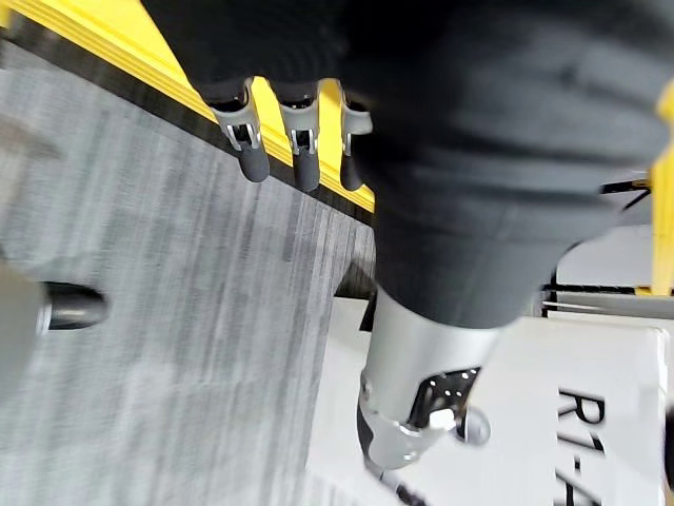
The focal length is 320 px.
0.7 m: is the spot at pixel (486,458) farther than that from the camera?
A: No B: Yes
A
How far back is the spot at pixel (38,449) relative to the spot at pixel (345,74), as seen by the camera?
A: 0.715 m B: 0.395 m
B
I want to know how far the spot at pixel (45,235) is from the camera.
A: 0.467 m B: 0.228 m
A
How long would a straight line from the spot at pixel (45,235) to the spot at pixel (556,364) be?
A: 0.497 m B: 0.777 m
B
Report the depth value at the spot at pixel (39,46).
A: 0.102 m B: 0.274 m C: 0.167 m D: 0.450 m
D
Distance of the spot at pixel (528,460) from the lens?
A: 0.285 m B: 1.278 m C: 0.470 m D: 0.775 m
C
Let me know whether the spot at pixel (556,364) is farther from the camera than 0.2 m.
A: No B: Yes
B
